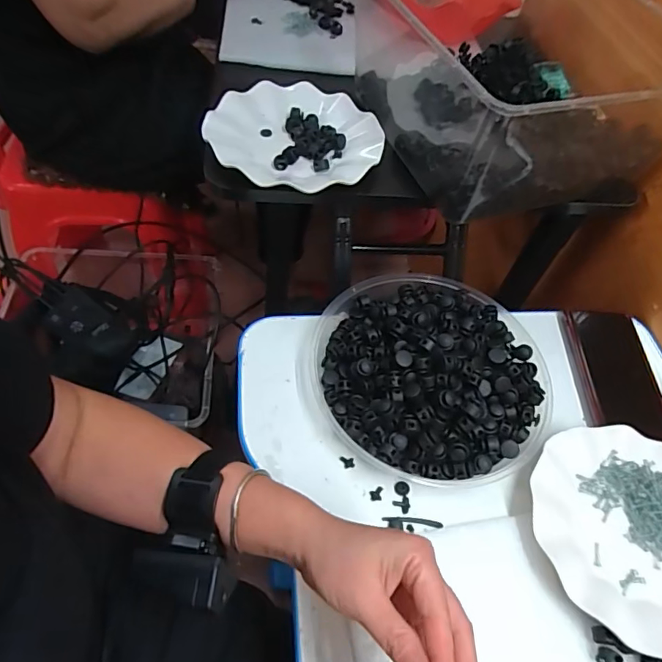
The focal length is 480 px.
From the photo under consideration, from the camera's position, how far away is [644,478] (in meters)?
0.44

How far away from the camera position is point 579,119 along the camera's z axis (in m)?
0.59

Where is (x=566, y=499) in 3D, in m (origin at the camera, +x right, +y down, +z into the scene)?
(0.209, 0.149, 0.428)

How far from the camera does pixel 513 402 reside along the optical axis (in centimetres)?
46.2

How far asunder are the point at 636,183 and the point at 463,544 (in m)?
0.47

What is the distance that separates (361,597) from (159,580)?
14.0cm

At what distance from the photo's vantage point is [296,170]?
514 mm

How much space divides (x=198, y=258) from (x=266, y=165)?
1.071 ft

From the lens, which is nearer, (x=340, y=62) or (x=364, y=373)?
(x=364, y=373)

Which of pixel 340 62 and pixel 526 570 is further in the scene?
pixel 340 62

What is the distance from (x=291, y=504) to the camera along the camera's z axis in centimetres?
32.4

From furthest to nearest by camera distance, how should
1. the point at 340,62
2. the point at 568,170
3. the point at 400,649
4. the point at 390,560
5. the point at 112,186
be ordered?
the point at 112,186, the point at 340,62, the point at 568,170, the point at 390,560, the point at 400,649

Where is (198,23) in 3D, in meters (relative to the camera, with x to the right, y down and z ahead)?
(-0.203, -0.472, 0.742)

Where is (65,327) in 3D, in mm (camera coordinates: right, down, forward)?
(-388, -5, 705)

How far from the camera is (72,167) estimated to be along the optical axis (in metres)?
0.84

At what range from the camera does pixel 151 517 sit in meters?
0.34

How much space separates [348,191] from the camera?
1.648ft

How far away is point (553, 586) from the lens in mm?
392

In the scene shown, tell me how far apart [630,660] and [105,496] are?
15.98 inches

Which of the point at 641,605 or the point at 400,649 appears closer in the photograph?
the point at 400,649

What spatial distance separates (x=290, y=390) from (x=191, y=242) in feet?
1.68

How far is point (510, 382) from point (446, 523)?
0.14 meters

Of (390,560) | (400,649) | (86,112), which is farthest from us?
(86,112)
